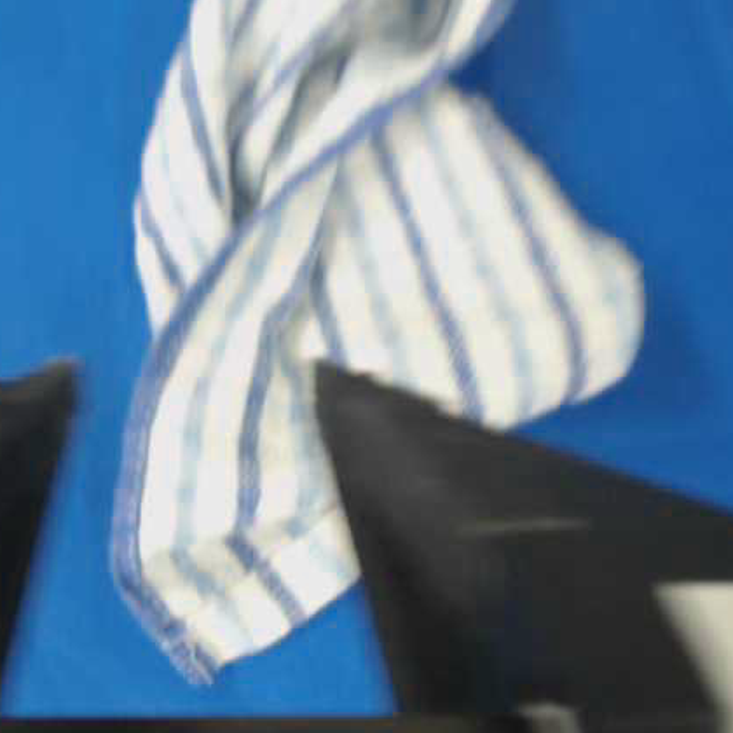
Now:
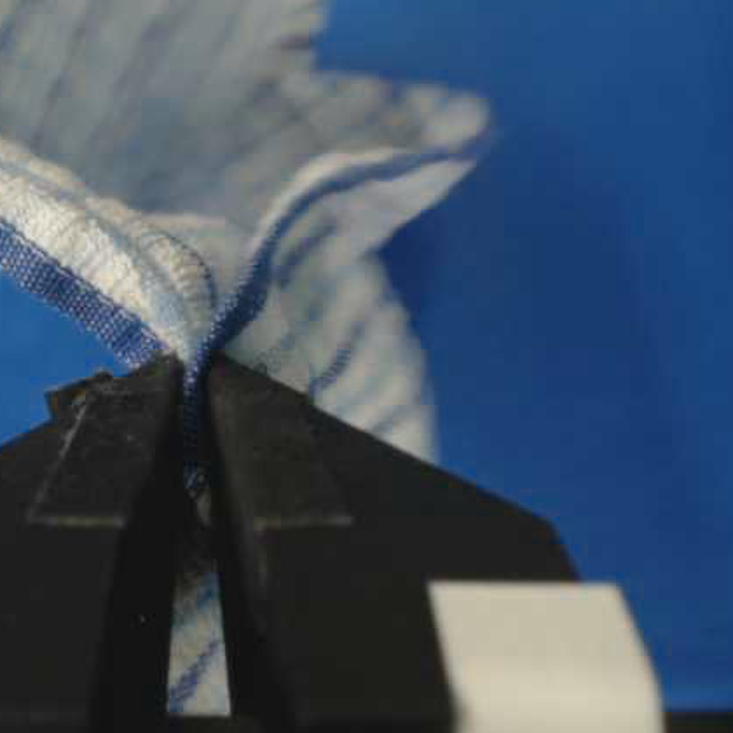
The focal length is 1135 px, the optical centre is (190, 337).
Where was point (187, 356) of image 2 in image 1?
moved
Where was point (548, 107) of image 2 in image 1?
out of view
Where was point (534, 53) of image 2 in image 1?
out of view
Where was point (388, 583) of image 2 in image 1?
on the gripper
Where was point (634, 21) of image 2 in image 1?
out of view
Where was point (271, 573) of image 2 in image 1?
on the gripper
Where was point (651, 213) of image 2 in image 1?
out of view
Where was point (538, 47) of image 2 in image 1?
out of view
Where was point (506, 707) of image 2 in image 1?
on the gripper
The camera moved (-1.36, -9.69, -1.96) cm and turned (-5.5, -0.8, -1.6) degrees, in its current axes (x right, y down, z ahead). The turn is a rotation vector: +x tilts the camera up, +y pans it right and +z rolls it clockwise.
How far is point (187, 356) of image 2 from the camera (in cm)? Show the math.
In image 1: it moved, so can't triangulate
Estimated depth ≈ 14.5 cm
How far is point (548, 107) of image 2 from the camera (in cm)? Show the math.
In image 1: out of view, so can't triangulate
Estimated depth ≈ 35.2 cm
